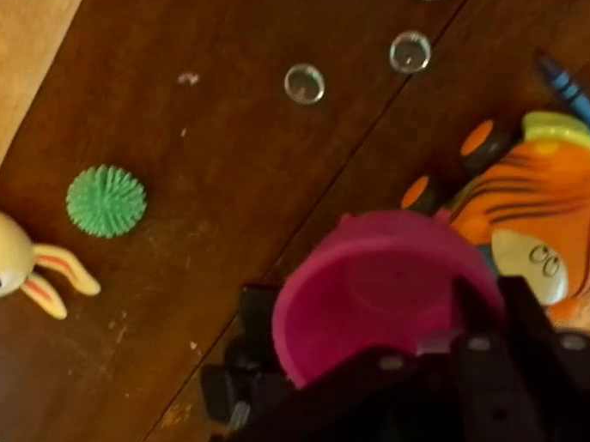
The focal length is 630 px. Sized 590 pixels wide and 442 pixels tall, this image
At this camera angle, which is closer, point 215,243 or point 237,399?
point 237,399

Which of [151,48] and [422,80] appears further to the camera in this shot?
[151,48]

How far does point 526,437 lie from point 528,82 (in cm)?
23.3

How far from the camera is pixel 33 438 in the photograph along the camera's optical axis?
56.8 cm

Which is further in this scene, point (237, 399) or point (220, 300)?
point (220, 300)

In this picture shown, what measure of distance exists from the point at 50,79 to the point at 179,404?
10.31 inches

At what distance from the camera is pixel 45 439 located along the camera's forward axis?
22.25 inches

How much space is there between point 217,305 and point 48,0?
20.1 cm

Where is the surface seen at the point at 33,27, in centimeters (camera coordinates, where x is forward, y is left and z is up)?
(32.9, 12.5, 9.4)

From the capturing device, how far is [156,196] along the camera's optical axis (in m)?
0.381

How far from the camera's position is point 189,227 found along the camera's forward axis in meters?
0.389

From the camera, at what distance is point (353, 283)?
180 mm

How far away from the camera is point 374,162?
13.04 inches

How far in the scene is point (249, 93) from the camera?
0.326 m

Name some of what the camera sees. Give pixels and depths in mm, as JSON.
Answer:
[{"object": "green spiky ball", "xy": [106, 200], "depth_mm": 356}]

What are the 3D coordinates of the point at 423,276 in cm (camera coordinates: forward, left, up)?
(17.2, -3.6, -1.6)

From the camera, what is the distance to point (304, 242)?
14.71 inches

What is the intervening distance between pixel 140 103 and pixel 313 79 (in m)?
0.097
